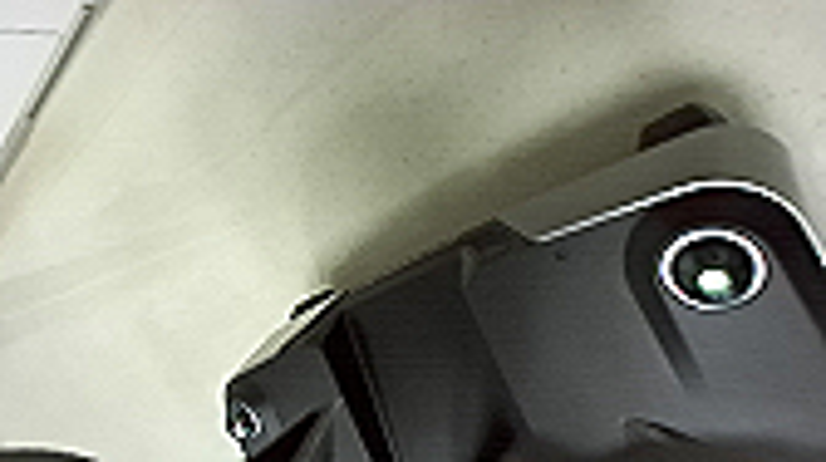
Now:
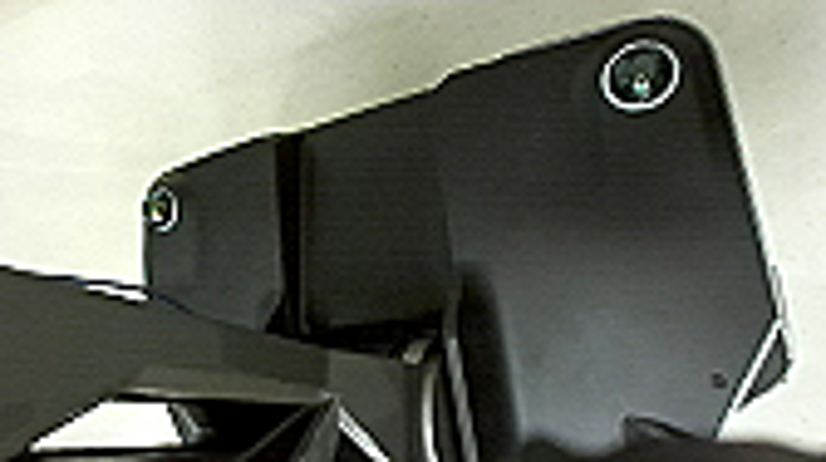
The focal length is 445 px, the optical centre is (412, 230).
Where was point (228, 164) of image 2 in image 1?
[284, 368]
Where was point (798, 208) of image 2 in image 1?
out of view
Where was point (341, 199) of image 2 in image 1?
[404, 379]
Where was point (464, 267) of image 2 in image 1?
out of view
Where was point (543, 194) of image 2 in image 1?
[626, 401]
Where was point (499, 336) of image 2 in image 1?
out of view
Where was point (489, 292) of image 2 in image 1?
out of view
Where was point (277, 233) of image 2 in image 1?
[356, 434]
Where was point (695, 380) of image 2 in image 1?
out of view
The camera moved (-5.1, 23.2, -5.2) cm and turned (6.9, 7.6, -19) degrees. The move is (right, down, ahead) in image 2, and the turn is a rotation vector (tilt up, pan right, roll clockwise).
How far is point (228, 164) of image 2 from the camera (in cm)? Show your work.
Same point in image 1: (284, 368)
Lens distortion: small
Without the rotation = (284, 368) rotated by (-6.9, -7.6, 19) degrees = (159, 373)
Parallax in y = 373 - 164 = 209 px
Pixels from centre = 373 - 230 = 143 px
Depth = (focal length * move down - pixels from centre * move ahead) / parallax = (445 * 23.2 - 143 * (-5.2)) / 209 = (10324 - (-743.6)) / 209 = 11067.6 / 209 = 53.0 cm
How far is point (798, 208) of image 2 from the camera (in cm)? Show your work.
Same point in image 1: out of view, so can't triangulate
Estimated depth: about 52.0 cm
